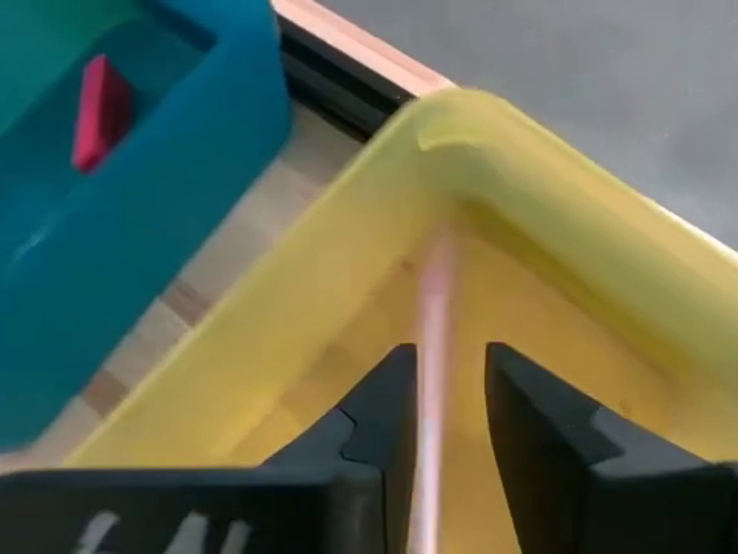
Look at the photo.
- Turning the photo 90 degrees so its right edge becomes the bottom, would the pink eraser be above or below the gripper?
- Above
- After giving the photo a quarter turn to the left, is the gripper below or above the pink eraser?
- Above
